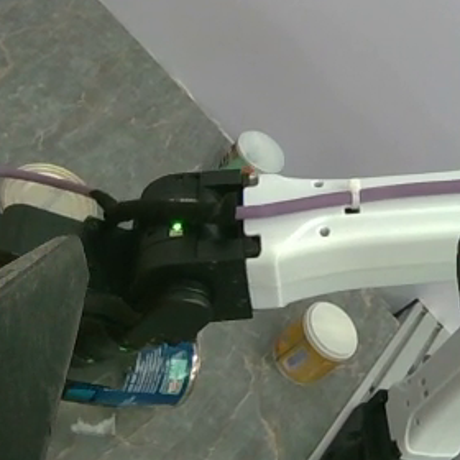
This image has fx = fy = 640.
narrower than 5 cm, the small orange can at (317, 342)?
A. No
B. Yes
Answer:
A
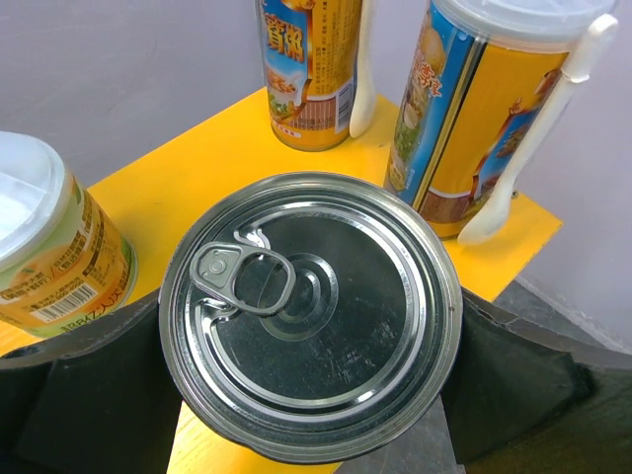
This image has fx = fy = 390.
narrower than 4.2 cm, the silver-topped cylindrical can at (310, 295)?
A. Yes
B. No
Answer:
B
